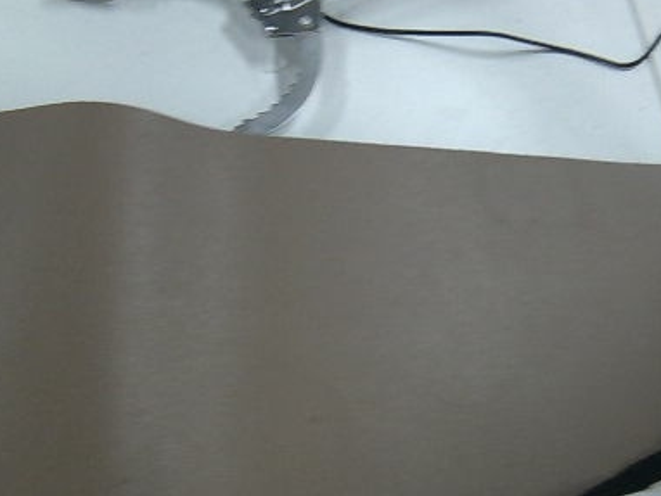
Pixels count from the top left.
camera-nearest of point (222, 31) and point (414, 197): point (414, 197)
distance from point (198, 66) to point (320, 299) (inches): 9
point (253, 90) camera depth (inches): 19
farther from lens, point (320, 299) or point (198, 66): point (198, 66)
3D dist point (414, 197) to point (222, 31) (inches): 8
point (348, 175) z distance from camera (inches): 13
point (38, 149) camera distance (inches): 12
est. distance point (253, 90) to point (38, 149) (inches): 8
